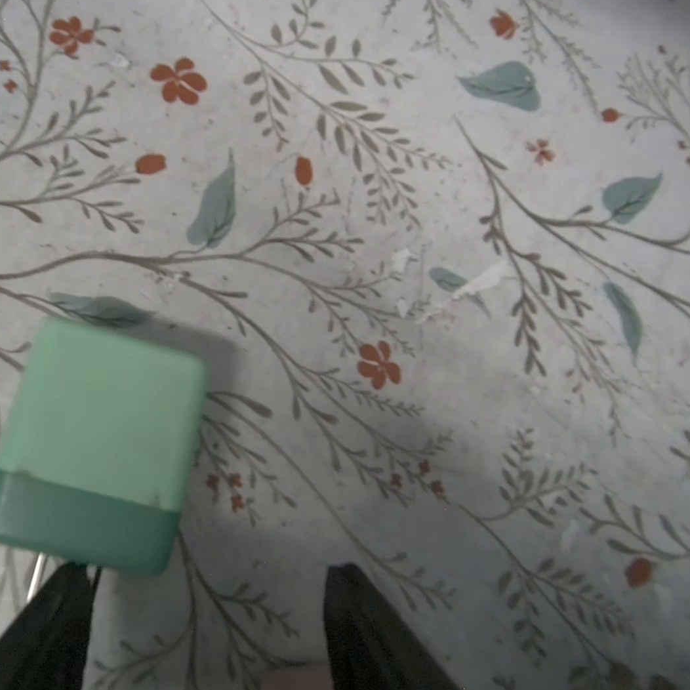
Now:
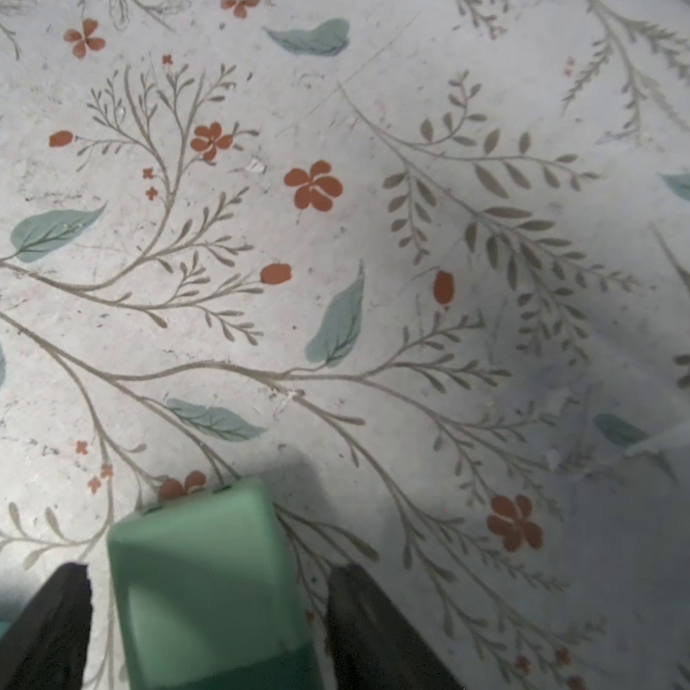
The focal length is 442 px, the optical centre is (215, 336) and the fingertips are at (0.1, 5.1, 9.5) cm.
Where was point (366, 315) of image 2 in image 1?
[240, 198]
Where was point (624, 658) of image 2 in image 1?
[467, 458]
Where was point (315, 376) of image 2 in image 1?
[198, 257]
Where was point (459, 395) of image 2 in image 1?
[325, 263]
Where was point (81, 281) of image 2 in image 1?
out of view
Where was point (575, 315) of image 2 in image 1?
[407, 189]
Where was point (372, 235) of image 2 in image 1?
[237, 127]
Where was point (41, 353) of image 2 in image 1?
out of view
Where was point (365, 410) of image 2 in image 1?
[247, 284]
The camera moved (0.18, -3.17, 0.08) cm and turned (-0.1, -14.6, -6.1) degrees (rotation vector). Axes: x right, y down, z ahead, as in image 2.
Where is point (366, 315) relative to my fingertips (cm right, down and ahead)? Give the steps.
In image 1: (240, 198)
Lens distortion: small
With the camera's turn undone = (240, 198) rotated by (0.1, 14.6, 6.1) degrees = (373, 200)
Shift in y = 200 − 315 = -115 px
Pixels from centre = 200 − 336 = -136 px
Depth = (focal length × move down − pixels from centre × move ahead) / shift = (442 × (-3.17) − (-136) × 0.08) / (-115) = (-1401.14 − (-10.88)) / (-115) = -1390.26 / (-115) = 12.1 cm
Right of the camera = (x − centre x) × depth / focal length = (366 − 215) × 12.1 / 442 = 4.1 cm
Down from the camera = (y − centre y) × depth / focal length = (315 − 336) × 12.1 / 442 = -0.6 cm
From the fingertips = (right, down, depth) − fingertips = (4.1, -0.6, 12.1) − (0.1, 5.1, 9.5) = (4.0, -5.7, 2.6) cm
Between the fingers? no
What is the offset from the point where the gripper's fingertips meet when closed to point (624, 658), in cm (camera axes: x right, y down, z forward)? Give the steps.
In image 1: (467, 458)
Lens distortion: small, but non-square pixels can throw off triangulation
Depth by eye ≈ 11.2 cm
Right of the camera ≈ 10.4 cm
Down from the camera ≈ 7.6 cm
From the fingertips = (right, down, depth) − fingertips = (10.4, 7.6, 11.2) − (0.1, 5.1, 9.5) = (10.3, 2.5, 1.7) cm
Between the fingers? no
